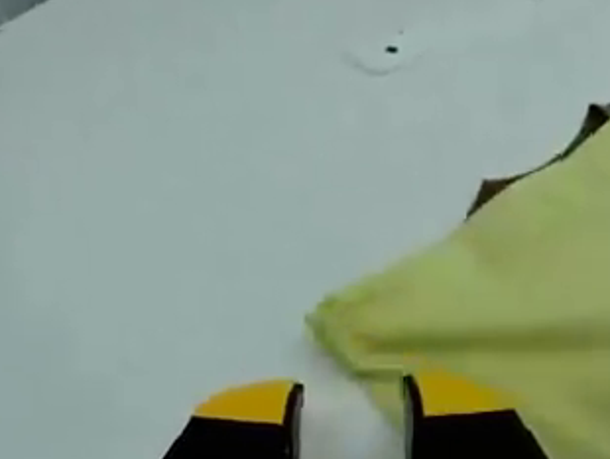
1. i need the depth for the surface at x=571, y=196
18.7 cm
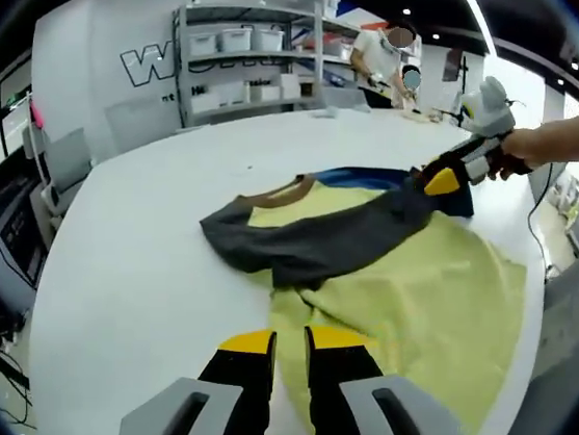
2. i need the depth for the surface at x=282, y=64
254.0 cm
